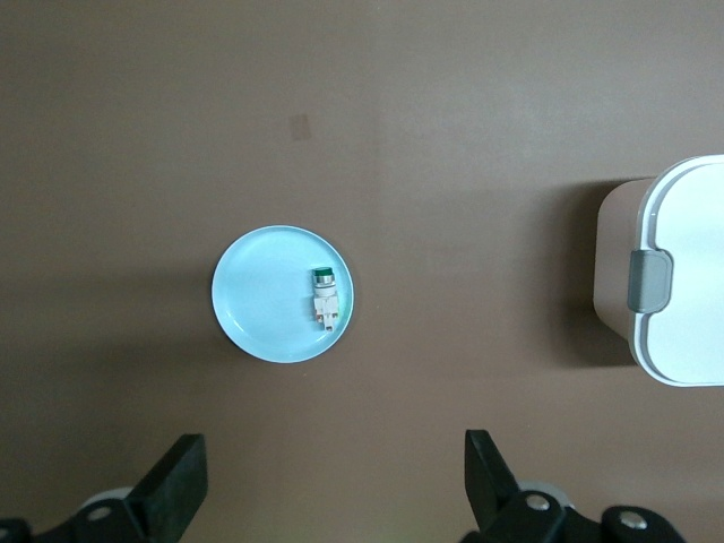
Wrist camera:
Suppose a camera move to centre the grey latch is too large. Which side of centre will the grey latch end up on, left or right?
left
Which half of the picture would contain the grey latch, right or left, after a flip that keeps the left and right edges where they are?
right
